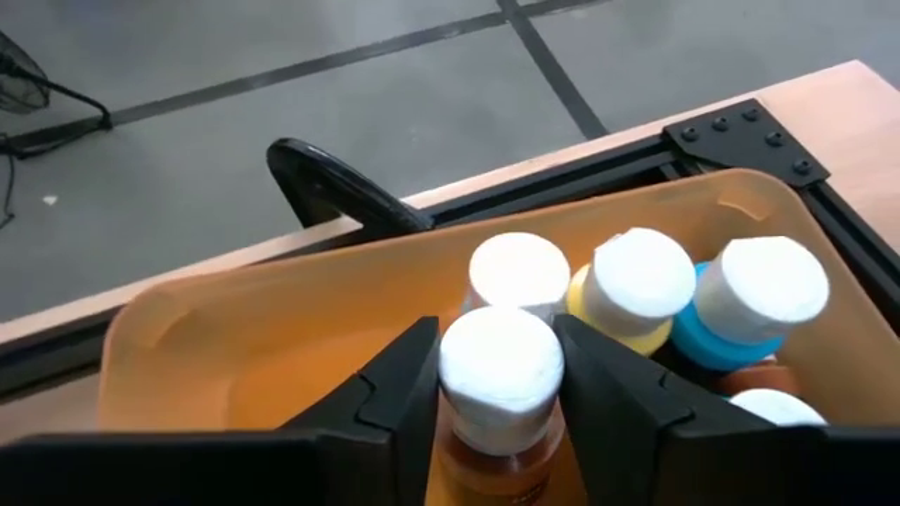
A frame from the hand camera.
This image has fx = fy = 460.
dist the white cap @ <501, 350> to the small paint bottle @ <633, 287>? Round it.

Around 5 cm.

